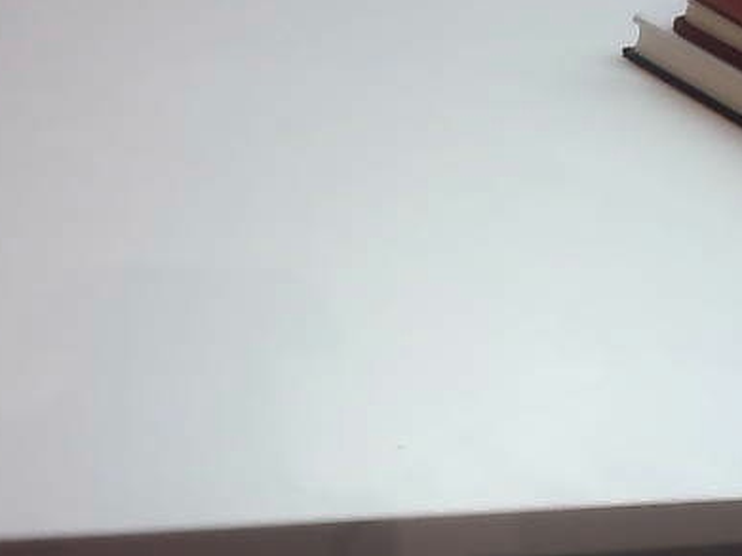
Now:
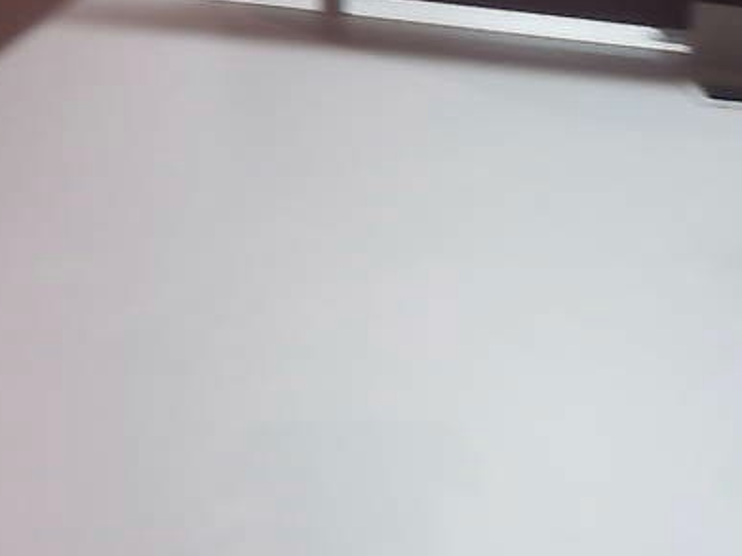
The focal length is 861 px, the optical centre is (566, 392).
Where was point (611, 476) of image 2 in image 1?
[401, 299]
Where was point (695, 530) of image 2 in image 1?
[487, 354]
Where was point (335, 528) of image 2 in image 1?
[69, 352]
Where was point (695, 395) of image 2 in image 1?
[500, 216]
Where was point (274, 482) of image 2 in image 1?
out of view
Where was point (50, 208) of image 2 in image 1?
out of view
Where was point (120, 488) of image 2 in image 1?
out of view
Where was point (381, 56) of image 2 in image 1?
out of view
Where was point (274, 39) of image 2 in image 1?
out of view
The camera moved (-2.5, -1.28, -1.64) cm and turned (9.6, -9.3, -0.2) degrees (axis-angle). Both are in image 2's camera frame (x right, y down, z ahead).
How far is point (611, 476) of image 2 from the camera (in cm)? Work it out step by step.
In image 1: (401, 299)
Lens distortion: small
With the camera's turn undone = (401, 299) rotated by (-9.6, 9.3, 0.2) degrees = (543, 444)
Parallax in x = 543 − 611 = -68 px
Pixels from centre = 543 − 566 = -23 px
Depth = (focal length × move right − pixels from centre × move ahead) ÷ parallax = (861 × (-2.5) − (-23) × (-1.64)) ÷ (-68) = (-2152.5 − 37.72) ÷ (-68) = -2190.22 ÷ (-68) = 32.2 cm
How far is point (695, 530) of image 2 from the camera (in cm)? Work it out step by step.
In image 1: (487, 354)
Lens distortion: small
With the camera's turn undone = (487, 354) rotated by (-9.6, 9.3, 0.2) degrees = (627, 499)
Parallax in x = 627 − 695 = -68 px
Pixels from centre = 627 − 566 = 61 px
Depth = (focal length × move right − pixels from centre × move ahead) ÷ parallax = (861 × (-2.5) − 61 × (-1.64)) ÷ (-68) = (-2152.5 − (-100.04)) ÷ (-68) = -2052.46 ÷ (-68) = 30.2 cm
